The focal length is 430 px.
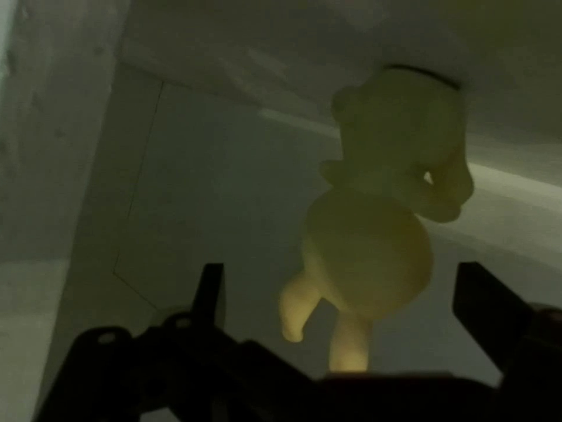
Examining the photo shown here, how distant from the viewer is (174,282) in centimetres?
60.6

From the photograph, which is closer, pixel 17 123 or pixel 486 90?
pixel 17 123

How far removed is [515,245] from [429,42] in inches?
12.90

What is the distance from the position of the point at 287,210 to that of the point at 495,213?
21.1cm

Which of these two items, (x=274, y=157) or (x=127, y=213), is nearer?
(x=274, y=157)

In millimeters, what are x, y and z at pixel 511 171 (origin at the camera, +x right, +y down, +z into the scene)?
(192, -33, 368)

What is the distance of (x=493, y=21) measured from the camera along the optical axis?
0.283 feet

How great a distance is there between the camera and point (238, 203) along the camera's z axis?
53.8cm

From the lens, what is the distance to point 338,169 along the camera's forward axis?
17.2 cm

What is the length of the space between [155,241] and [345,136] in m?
0.520

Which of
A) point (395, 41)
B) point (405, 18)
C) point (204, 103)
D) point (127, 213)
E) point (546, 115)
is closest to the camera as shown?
point (405, 18)

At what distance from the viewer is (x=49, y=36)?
0.328 ft

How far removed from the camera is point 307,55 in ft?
0.591

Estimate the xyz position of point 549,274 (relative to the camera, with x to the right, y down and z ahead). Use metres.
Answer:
(0.225, 0.053, 0.370)

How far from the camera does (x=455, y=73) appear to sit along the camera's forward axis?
5.17 inches

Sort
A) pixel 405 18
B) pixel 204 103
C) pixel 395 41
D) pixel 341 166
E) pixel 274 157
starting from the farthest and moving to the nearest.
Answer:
pixel 204 103, pixel 274 157, pixel 341 166, pixel 395 41, pixel 405 18

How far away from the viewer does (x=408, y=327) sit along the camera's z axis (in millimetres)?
436

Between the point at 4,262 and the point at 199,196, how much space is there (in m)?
0.473

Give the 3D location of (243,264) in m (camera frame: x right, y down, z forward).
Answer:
(-0.047, 0.067, 0.533)

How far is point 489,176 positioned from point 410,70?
0.290 m

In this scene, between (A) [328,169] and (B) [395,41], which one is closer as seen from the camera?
(B) [395,41]

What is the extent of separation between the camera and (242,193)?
53.4 centimetres

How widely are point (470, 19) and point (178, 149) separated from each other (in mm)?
551
